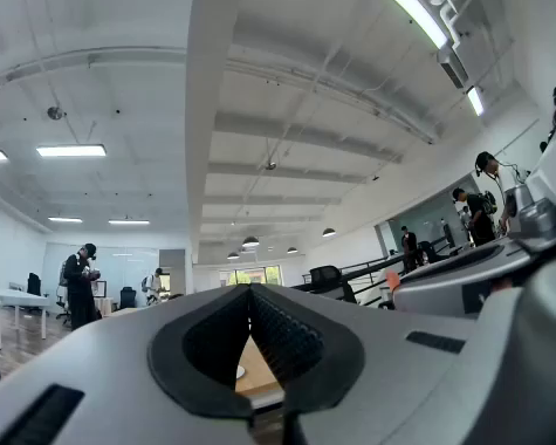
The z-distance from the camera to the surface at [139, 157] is 3030 mm.
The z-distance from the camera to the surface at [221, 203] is 5559 mm.
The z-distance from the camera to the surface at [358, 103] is 2688 mm.
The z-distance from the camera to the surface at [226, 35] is 559 mm.
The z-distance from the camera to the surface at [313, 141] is 3623 mm.
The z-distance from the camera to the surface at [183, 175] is 4020 mm.
